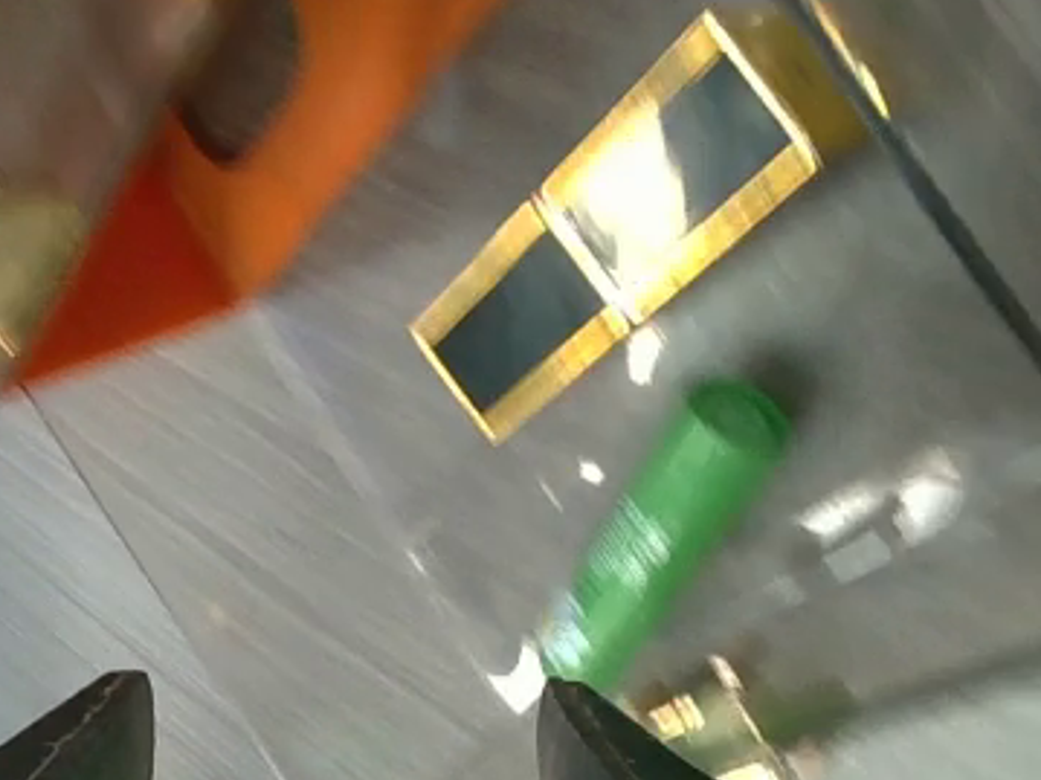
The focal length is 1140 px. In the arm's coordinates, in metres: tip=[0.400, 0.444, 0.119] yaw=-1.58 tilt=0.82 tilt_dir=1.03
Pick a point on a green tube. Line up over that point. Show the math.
Green tube: pixel (662, 526)
Going straight down, the gripper lands at: (624, 522)
Error right in the image ≈ 0.008 m
Error up in the image ≈ 0.002 m
Image right, in the arm's axes = (cos(yaw), sin(yaw)) = (cos(-1.58), sin(-1.58)) = (-0.009, -1.000)
Image up, in the arm's axes = (-sin(yaw), cos(yaw)) = (1.000, -0.009)
Move = error right × image right + error up × image up = 0.008 × (-0.009, -1.000) + 0.002 × (1.000, -0.009) = (0.002, -0.008) m
New position = tip + move = (0.400, 0.444) + (0.002, -0.008) = (0.402, 0.436) m
Distance to move = √(0.002² + (-0.008)²) = 0.008 m
Lined up before moving (within 0.02 m)? 0.008 < 0.02, so yes
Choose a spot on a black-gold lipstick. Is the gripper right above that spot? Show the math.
Black-gold lipstick: pixel (636, 213)
Going straight down, the gripper lands at: (624, 522)
Error right in the image ≈ -0.001 m
Error up in the image ≈ 0.053 m
Image right, in the arm's axes = (cos(yaw), sin(yaw)) = (cos(-1.58), sin(-1.58)) = (-0.009, -1.000)
Image up, in the arm's axes = (-sin(yaw), cos(yaw)) = (1.000, -0.009)
Move = error right × image right + error up × image up = -0.001 × (-0.009, -1.000) + 0.053 × (1.000, -0.009) = (0.053, 0.001) m
New position = tip + move = (0.400, 0.444) + (0.053, 0.001) = (0.453, 0.445) m
Distance to move = √(0.053² + 0.001²) = 0.053 m
Lined up (within 0.02 m)? 0.053 ≥ 0.02, so no
